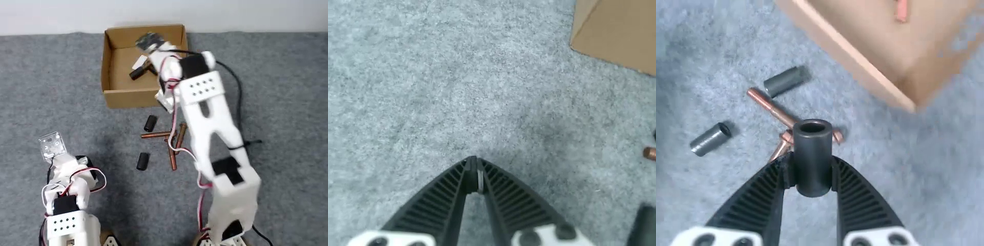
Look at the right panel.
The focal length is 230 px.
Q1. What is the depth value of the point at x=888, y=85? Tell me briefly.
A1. Looks like 0.17 metres.

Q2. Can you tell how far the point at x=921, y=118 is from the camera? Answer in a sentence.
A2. The point at x=921, y=118 sits about 0.25 metres away.

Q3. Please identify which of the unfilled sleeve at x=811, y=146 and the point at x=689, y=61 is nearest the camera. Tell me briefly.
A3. the unfilled sleeve at x=811, y=146

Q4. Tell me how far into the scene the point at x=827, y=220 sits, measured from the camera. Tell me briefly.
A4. Roughly 0.26 metres from the viewpoint.

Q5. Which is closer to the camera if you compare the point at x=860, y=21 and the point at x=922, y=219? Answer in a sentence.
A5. The point at x=860, y=21 is closer.

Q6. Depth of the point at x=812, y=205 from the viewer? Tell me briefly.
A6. Maybe 0.26 metres.

